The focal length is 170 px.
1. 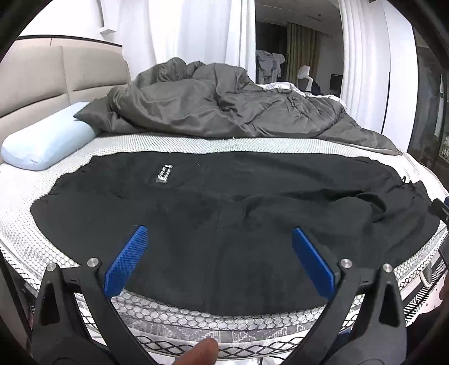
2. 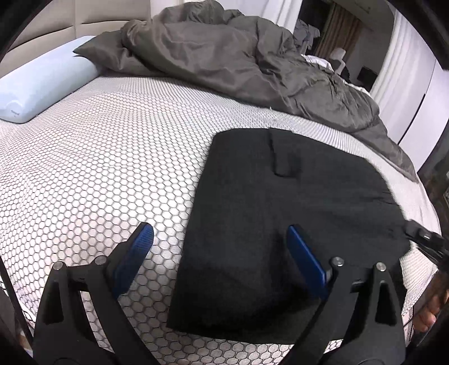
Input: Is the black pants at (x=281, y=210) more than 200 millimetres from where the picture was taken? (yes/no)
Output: no
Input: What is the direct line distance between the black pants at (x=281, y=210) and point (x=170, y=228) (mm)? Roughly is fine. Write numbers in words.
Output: one hundred three millimetres
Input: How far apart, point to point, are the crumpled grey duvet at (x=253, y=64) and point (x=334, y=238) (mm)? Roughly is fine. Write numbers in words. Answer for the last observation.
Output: five hundred twenty-six millimetres
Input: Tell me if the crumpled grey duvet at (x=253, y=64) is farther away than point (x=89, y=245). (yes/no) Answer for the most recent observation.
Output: yes
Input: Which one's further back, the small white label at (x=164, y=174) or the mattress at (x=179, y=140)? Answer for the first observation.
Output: the mattress
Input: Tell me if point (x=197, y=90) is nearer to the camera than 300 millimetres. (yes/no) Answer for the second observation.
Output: no
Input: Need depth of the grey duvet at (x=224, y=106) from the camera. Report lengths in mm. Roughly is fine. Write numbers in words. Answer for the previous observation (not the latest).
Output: five hundred eighty-five millimetres
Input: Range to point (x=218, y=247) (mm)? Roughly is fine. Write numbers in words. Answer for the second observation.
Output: one hundred twenty-six millimetres
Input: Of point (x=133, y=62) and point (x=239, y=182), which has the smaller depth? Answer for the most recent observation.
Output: point (x=239, y=182)
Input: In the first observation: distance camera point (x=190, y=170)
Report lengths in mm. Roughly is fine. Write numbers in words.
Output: three hundred sixty-nine millimetres
